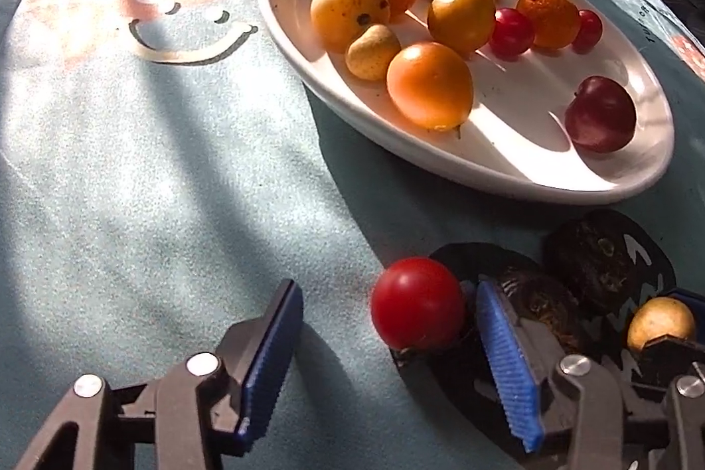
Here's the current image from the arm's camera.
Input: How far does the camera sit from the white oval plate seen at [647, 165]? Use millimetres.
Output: Roughly 179 mm from the viewpoint.
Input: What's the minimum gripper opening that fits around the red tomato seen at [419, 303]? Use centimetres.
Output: Just about 3.0 cm.
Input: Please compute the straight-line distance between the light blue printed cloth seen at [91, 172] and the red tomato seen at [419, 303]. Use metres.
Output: The distance is about 0.130 m.
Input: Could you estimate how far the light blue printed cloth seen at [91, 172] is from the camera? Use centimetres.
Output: Roughly 12.7 cm.
